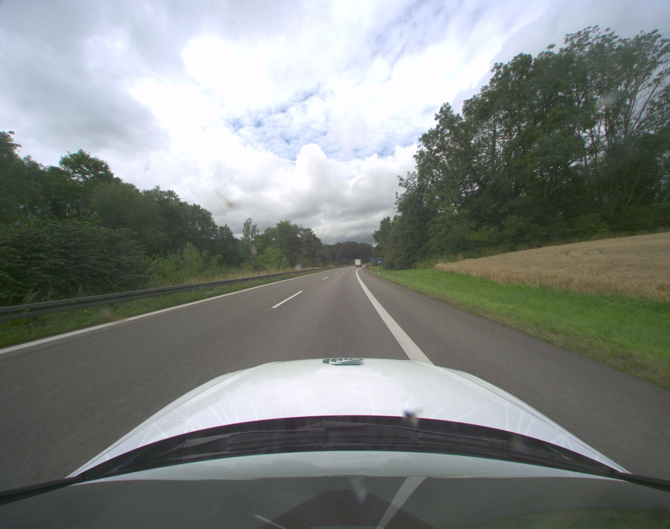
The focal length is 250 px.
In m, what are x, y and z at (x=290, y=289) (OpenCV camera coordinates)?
(-3.14, 1.67, 15.90)

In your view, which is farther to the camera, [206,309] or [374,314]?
[206,309]

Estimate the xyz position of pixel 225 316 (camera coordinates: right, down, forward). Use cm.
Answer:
(-343, 159, 750)

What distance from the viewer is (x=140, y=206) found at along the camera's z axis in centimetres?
2892

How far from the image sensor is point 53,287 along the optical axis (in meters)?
8.06

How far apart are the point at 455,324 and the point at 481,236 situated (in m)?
26.5

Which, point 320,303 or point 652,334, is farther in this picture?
point 320,303

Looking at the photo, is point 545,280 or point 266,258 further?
point 266,258

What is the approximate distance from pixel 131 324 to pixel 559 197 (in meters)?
42.1

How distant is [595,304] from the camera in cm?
758

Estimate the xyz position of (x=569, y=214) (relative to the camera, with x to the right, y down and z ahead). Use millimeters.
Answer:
(27657, -5828, 30222)

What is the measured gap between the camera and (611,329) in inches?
193

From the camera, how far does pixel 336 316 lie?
7.43m

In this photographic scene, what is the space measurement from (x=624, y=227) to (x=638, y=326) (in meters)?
40.1

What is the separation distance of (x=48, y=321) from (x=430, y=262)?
101ft

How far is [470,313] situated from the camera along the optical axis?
294 inches

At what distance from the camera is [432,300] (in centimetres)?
1016

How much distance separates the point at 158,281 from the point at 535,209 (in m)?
37.0

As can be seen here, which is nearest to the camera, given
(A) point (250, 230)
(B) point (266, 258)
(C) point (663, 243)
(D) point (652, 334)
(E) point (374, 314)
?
(D) point (652, 334)

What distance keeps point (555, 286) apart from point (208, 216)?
234 feet

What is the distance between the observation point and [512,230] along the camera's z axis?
89.4 ft

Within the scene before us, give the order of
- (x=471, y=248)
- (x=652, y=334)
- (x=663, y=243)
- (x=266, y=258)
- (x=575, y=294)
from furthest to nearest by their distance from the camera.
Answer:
(x=266, y=258)
(x=471, y=248)
(x=663, y=243)
(x=575, y=294)
(x=652, y=334)

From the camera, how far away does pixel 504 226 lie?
99.1 ft
